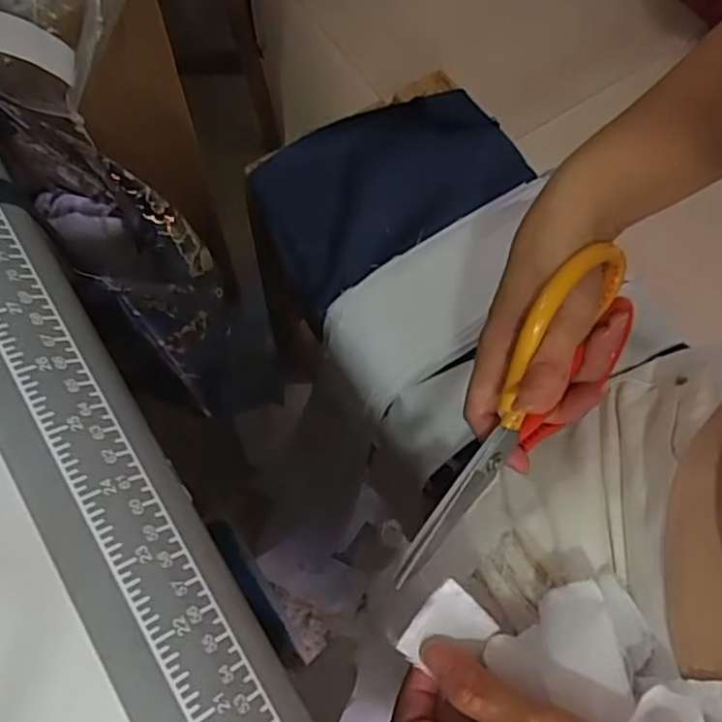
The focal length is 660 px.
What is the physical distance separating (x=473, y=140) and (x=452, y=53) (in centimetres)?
123.0

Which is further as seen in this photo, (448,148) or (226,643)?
(448,148)

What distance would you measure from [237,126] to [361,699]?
0.977m

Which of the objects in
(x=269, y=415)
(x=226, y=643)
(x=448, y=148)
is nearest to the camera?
(x=226, y=643)

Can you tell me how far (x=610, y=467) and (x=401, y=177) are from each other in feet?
1.113

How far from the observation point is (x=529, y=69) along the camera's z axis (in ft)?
5.527

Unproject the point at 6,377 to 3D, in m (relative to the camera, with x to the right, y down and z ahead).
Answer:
(-0.121, 0.006, 0.224)

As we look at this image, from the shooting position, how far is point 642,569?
325 millimetres

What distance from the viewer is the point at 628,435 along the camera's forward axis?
0.370 metres

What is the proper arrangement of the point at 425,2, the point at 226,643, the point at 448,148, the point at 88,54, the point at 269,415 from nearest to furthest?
1. the point at 226,643
2. the point at 88,54
3. the point at 448,148
4. the point at 269,415
5. the point at 425,2

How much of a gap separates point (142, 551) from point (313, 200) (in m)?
0.425

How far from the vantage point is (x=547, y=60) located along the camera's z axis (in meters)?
1.669

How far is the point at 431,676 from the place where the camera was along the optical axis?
298 millimetres

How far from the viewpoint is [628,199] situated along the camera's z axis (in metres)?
0.327

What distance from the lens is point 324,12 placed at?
1.512m

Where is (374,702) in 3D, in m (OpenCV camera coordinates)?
(0.007, 0.178, 0.343)

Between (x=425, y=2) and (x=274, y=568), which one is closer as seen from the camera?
(x=274, y=568)

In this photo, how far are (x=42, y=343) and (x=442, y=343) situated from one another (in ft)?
1.156

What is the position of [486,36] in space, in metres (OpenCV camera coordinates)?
(0.316, -0.818, 1.658)

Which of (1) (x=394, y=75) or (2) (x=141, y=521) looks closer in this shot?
(2) (x=141, y=521)

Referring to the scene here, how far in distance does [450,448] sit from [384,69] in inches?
55.73

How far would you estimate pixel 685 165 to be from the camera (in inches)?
12.91

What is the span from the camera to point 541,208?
33.3cm
